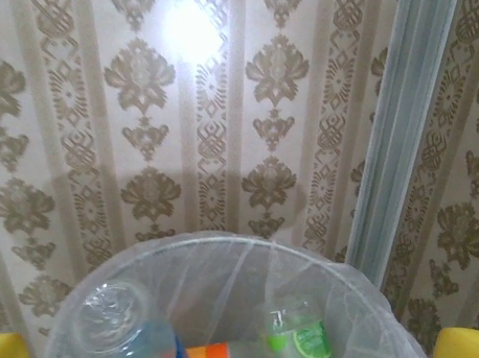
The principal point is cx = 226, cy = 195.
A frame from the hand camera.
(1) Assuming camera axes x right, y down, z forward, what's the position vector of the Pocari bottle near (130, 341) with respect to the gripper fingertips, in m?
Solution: (-0.080, 0.083, 0.237)
